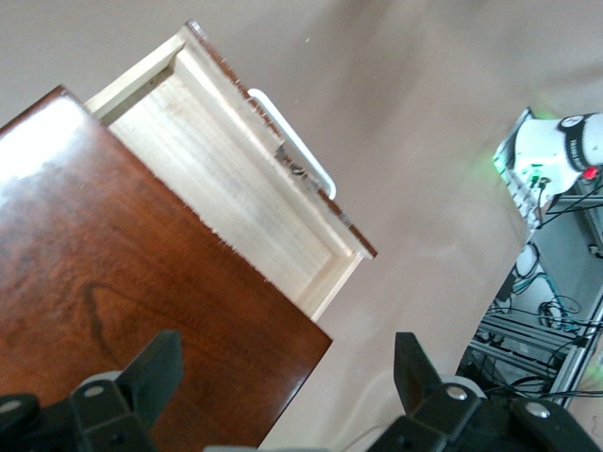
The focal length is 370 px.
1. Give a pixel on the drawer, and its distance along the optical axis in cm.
(x=226, y=179), 43.3 cm
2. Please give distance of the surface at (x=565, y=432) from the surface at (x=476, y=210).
83.2 cm.
